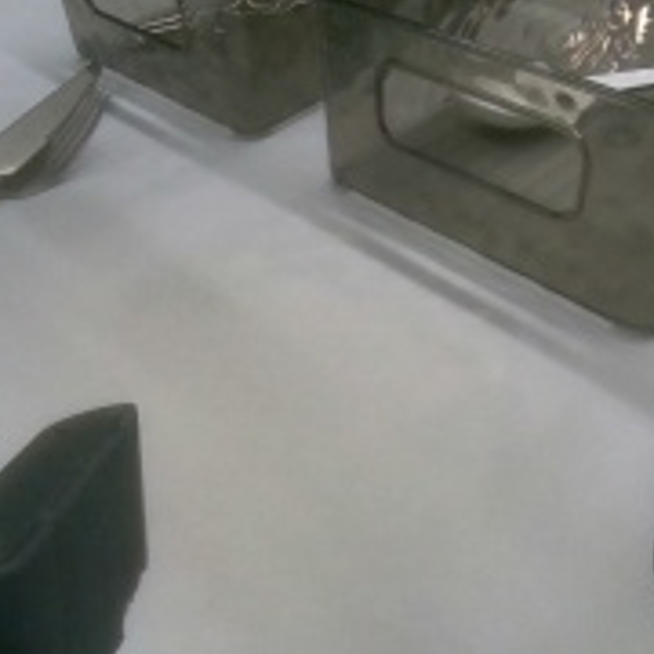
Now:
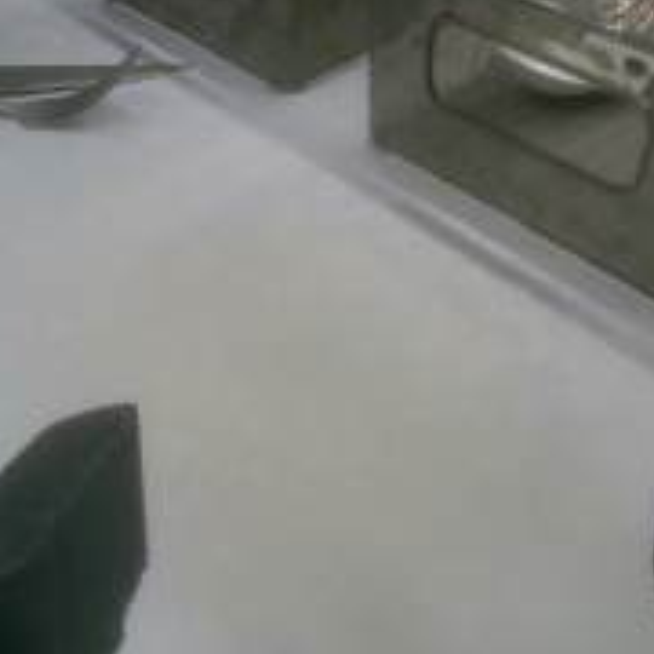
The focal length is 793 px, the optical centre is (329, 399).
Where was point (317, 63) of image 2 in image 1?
[281, 109]
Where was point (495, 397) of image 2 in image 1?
[455, 421]
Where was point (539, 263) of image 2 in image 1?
[496, 289]
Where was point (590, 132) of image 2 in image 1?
[543, 162]
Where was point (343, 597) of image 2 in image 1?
[310, 621]
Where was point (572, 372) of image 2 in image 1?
[529, 393]
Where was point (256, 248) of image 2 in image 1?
[224, 289]
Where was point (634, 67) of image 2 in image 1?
[564, 101]
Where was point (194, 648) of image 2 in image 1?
out of view
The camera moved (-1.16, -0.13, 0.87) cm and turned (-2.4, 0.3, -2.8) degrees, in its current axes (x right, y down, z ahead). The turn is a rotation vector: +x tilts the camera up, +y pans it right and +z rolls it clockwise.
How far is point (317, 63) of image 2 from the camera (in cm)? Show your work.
Match in image 1: (281, 109)
Lens distortion: small
With the camera's turn undone = (281, 109) rotated by (2.4, -0.3, 2.8) degrees = (291, 69)
Shift in x = 291 - 317 = -26 px
Pixels from centre = 291 - 329 = -38 px
Depth = (focal length × move right - pixels from centre × move ahead) / shift = (793 × (-1.16) - (-38) × 0.87) / (-26) = (-919.88 - (-33.06)) / (-26) = -886.82 / (-26) = 34.1 cm
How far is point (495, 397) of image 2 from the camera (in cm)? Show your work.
Match in image 1: (455, 421)
Lens distortion: small
With the camera's turn undone = (455, 421) rotated by (2.4, -0.3, 2.8) degrees = (450, 394)
Shift in x = 450 - 495 = -45 px
Pixels from centre = 450 - 329 = 121 px
Depth = (focal length × move right - pixels from centre × move ahead) / shift = (793 × (-1.16) - 121 × 0.87) / (-45) = (-919.88 - 105.27) / (-45) = -1025.15 / (-45) = 22.8 cm
